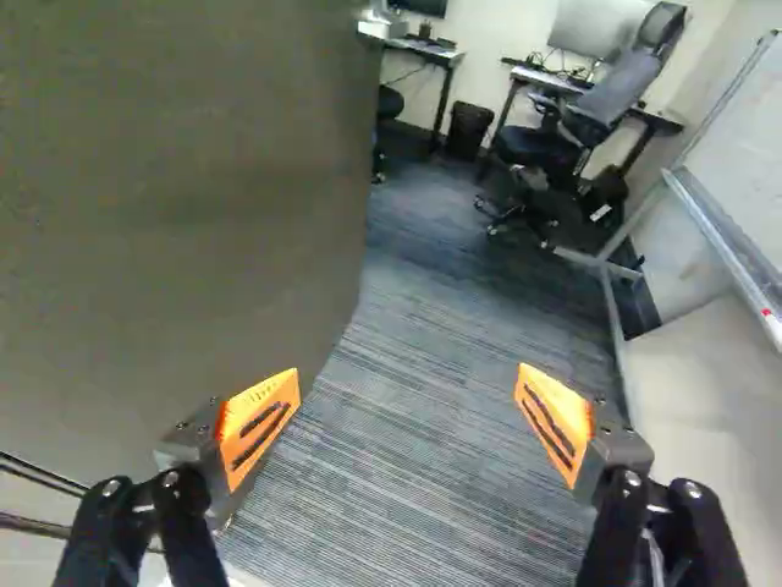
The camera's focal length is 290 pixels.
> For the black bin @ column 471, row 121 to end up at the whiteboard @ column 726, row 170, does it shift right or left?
right
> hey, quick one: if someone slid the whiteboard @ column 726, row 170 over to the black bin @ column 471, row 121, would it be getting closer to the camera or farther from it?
farther
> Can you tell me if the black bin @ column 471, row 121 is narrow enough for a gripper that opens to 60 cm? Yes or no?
yes
